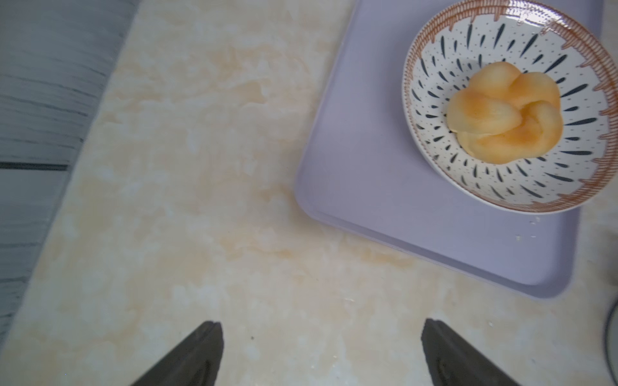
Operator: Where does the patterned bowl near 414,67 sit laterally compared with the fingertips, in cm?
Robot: 9.3 centimetres to the right
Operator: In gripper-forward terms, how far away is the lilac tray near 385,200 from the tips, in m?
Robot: 0.121 metres
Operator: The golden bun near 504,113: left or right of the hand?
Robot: Right
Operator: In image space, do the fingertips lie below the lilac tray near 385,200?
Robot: Yes
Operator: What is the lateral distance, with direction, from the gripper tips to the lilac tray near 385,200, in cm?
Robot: 6.6 centimetres to the right
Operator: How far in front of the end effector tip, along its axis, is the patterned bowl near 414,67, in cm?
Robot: 17.1 centimetres
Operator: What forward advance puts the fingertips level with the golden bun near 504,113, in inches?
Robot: 4.9 inches
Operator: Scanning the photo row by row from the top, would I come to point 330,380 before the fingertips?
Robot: No
